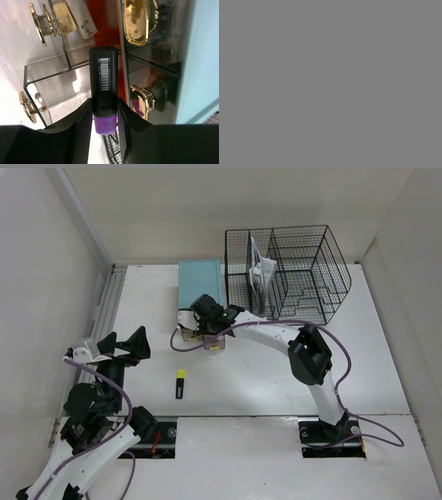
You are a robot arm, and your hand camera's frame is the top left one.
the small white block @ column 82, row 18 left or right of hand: left
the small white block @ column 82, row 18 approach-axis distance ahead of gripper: 8.4 centimeters
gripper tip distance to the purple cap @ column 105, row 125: 2.6 centimeters
